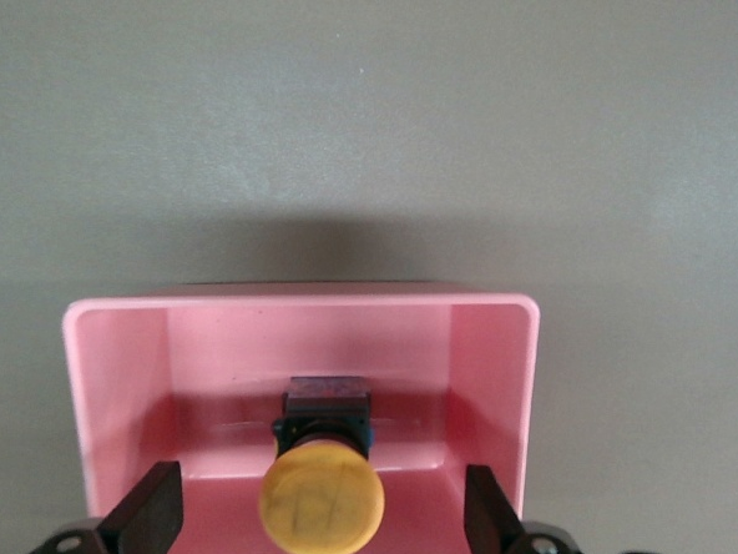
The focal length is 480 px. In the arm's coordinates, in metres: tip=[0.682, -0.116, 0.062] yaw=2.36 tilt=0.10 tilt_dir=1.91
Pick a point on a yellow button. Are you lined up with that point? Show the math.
Yellow button: at (322, 495)
Spot straight below the gripper: (327, 477)
Gap right in the picture ≈ -0.003 m
Gap up in the picture ≈ 0.004 m
Picture right, in the arm's axes = (cos(yaw), sin(yaw)) = (cos(2.36), sin(2.36)) = (-0.710, 0.704)
Picture up, in the arm's axes = (-sin(yaw), cos(yaw)) = (-0.704, -0.710)
Move = gap right × picture right + gap up × picture up = -0.003 × (-0.710, 0.704) + 0.004 × (-0.704, -0.710) = (-0.001, -0.005) m
Target = tip + move = (0.682, -0.116) + (-0.001, -0.005) = (0.681, -0.121) m
Length of the move = √((-0.001)² + (-0.005)²) = 0.005 m
Lined up (within 0.02 m)? 0.005 < 0.02, so yes
